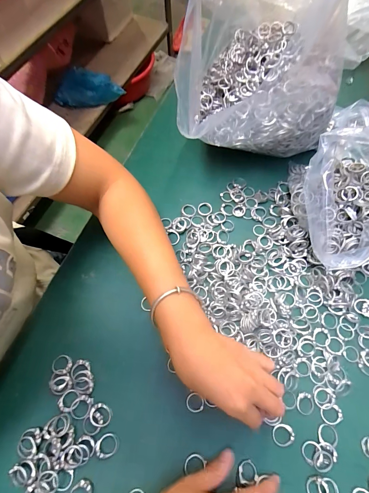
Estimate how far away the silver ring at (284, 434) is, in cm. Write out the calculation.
Endpoints: (283, 423), (283, 447)
True size ≈ 2.6 cm
Apparent size = 447 - 423 = 24 px
Focal length ≈ 270 px
Depth = focal length · true size / apparent size = 270 · 2.6 / 24 = 29.2 cm
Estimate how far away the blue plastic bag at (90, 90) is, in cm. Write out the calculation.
Endpoints: (62, 76), (124, 94)
True size ≈ 27.7 cm
Apparent size = √((124 - 62)² + (94 - 76)²) = 65 px
Depth = focal length · true size / apparent size = 270 · 27.7 / 65 = 115.1 cm
